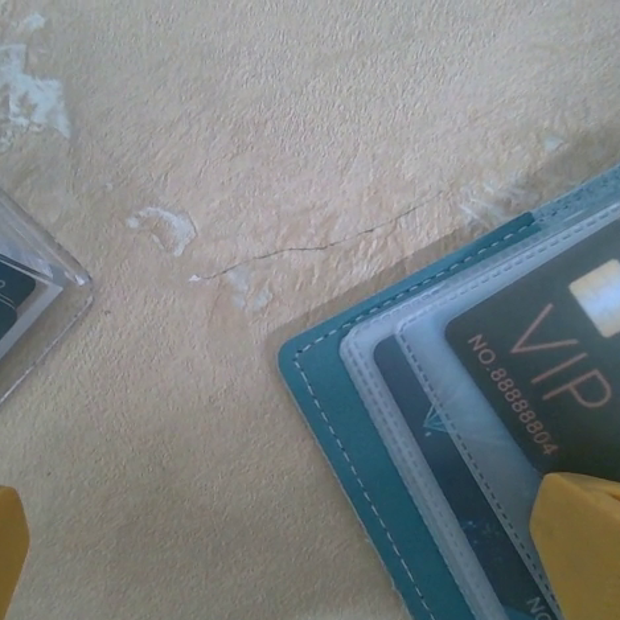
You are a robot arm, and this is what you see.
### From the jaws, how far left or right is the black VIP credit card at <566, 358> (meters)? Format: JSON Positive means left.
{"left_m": -0.051}

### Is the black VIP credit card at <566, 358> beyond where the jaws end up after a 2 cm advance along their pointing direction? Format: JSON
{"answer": false}

